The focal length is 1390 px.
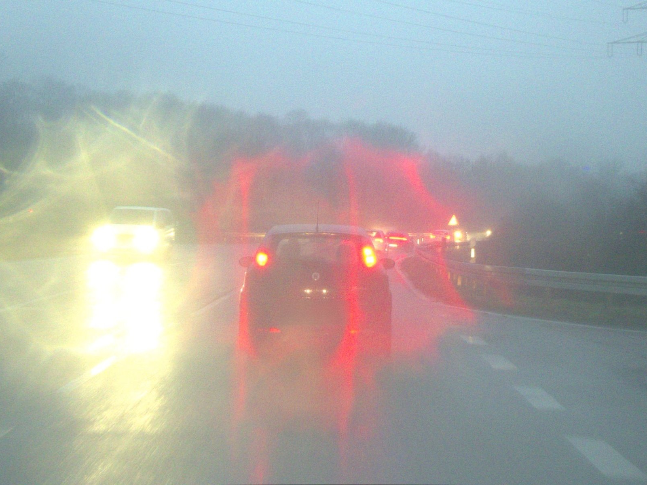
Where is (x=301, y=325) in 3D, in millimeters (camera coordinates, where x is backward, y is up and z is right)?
(-13707, -820, -224)

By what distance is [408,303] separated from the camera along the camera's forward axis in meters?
13.7

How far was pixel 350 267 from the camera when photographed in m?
13.8

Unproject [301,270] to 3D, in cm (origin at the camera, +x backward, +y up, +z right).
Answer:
(-1372, -27, -22)

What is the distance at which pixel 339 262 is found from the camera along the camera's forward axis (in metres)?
13.7

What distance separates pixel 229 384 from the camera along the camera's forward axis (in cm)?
1323

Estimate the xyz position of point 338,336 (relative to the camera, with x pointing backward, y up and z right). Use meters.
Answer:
(-13.72, -0.92, 0.15)

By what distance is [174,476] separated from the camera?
7.82m

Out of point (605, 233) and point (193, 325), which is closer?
point (193, 325)

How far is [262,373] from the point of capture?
1365 cm

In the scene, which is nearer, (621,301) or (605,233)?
(621,301)

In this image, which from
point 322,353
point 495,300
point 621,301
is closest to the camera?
point 322,353

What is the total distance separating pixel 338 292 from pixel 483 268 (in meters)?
15.7

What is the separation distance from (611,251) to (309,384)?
751 inches

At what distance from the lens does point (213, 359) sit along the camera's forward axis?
13579 mm

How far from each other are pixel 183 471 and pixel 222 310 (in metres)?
5.84

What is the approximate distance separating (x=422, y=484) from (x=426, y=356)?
227 inches

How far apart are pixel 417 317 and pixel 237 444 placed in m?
4.75

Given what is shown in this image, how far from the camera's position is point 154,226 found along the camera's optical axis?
156 ft

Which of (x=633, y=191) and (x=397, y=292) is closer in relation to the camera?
(x=397, y=292)

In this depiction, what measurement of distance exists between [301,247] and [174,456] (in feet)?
17.3

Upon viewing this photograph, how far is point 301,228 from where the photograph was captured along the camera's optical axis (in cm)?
1382

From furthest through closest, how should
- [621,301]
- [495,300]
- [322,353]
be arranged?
[495,300] → [621,301] → [322,353]
